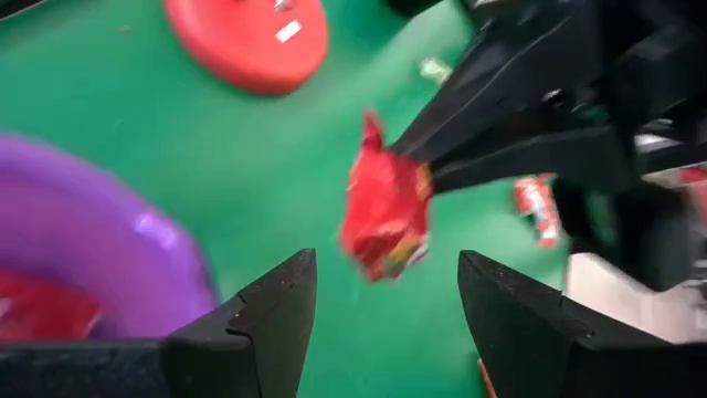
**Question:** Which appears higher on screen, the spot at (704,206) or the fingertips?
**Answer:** The spot at (704,206)

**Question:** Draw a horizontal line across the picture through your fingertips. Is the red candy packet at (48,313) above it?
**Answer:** No

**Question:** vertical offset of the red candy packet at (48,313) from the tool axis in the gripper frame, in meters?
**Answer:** Down 0.057 m

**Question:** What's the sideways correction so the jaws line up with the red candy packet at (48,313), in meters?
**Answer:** Left 0.164 m

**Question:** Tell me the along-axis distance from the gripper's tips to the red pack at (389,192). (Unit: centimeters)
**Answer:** 1.5 cm

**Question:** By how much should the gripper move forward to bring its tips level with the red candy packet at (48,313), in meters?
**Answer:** 0.050 m

